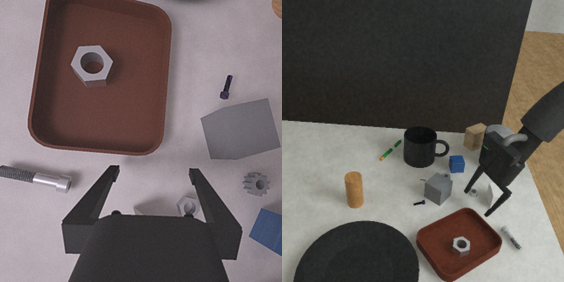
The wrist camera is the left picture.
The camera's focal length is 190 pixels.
### how far to the tray from gripper tips in each direction
[A] 1.1 inches left, 2.7 inches down and 1.9 inches forward [B] 1.1 inches left, 2.7 inches up and 1.9 inches forward [C] 1.1 inches right, 2.7 inches up and 1.9 inches forward [D] 1.1 inches right, 2.7 inches down and 1.9 inches forward
B

### Side of the gear with respect to the end effector: left or right?
[A] right [B] left
A

### how far away is the gear from the camera in this shot
[A] 4.8 inches [B] 8.2 inches
B

### How much do the fingers need to go left or right to get in line with the nut at (194, 206)?
[A] 1.6 inches right [B] 1.6 inches left
A

### Check whether the end effector's approach axis comes within 2 inches of the block at (240, 130).
[A] No [B] Yes
A

